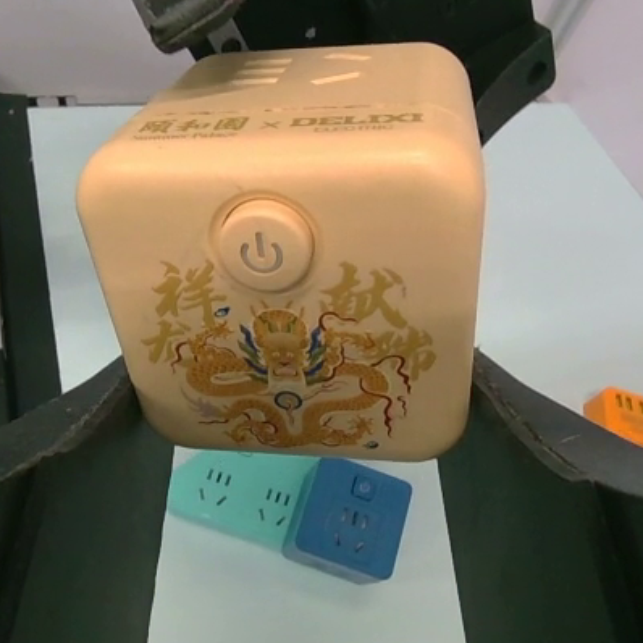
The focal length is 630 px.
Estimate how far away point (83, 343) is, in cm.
52.1
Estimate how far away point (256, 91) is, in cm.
11.2
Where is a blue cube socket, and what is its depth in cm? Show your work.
Pixel: (351, 511)
Opposite edges: (297, 504), (400, 537)
Size in the image = sqrt((400 - 297)**2 + (537 - 504)**2) = 108 px
Actual size ~ 6.5 cm
Depth = focal length * actual size / size in the image = 630 * 6.5 / 108 = 37.9 cm
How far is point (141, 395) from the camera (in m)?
0.119
